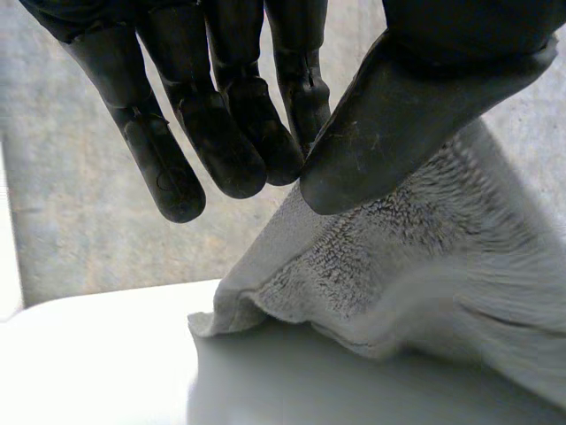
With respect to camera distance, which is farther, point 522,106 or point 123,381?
point 522,106

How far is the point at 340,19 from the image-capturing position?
0.61 metres

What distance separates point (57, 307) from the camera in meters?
0.49

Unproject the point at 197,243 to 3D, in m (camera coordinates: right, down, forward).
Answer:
(-0.142, 0.045, 0.571)

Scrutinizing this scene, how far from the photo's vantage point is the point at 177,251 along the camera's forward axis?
1.849ft

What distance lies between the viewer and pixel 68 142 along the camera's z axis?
1.656 ft

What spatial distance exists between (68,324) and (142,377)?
0.566 feet

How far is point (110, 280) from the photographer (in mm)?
540

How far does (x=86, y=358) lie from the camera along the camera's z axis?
0.37m

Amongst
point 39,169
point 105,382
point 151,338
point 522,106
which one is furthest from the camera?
point 522,106

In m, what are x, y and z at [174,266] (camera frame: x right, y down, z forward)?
(-0.178, 0.082, 0.565)

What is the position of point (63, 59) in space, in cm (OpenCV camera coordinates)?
(-31.5, -22.3, 49.2)

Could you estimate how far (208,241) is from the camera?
576 millimetres

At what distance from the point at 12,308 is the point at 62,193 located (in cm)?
16.9

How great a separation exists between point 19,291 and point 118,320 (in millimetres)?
165

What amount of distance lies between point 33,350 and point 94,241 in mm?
183

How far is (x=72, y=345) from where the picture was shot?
1.283ft

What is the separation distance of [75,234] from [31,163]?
0.12 m

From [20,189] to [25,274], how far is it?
0.411ft

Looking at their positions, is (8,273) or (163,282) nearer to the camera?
(8,273)

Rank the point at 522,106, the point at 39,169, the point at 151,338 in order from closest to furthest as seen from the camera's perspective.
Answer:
the point at 151,338 < the point at 39,169 < the point at 522,106

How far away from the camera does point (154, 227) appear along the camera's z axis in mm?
550

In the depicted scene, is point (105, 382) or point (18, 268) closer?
point (105, 382)
